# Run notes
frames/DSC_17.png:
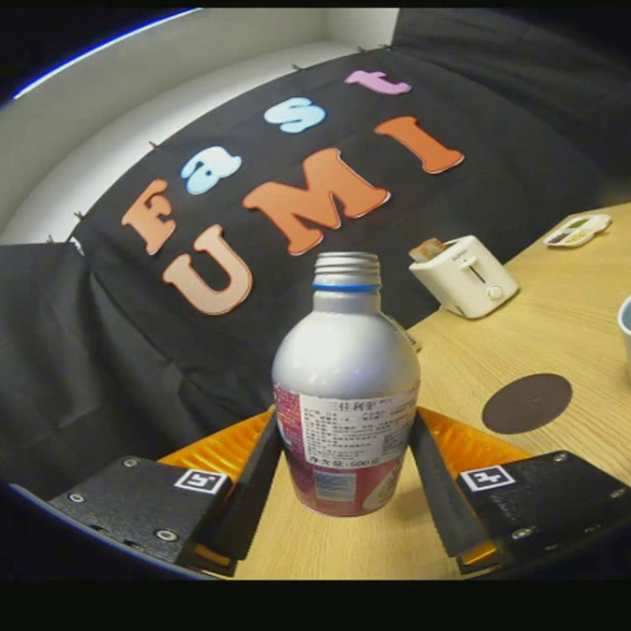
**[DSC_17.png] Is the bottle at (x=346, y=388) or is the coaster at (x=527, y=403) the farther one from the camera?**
coaster

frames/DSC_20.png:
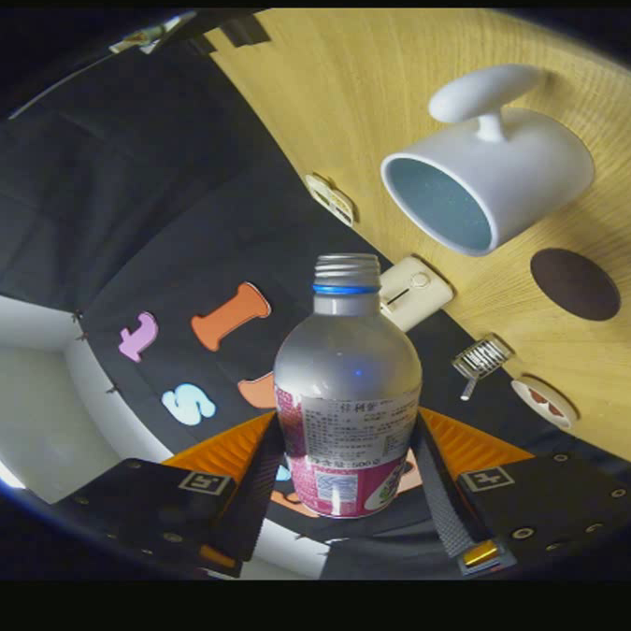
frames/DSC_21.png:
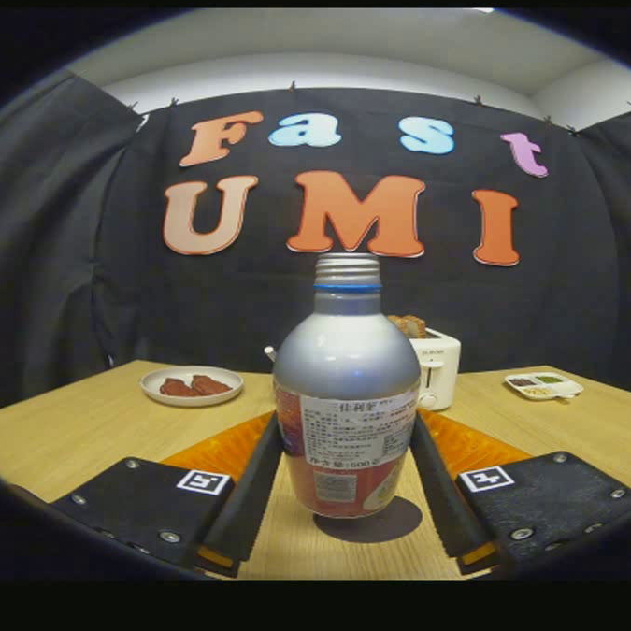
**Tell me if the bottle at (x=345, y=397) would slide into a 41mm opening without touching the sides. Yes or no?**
no

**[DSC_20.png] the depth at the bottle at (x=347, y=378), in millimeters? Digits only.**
103

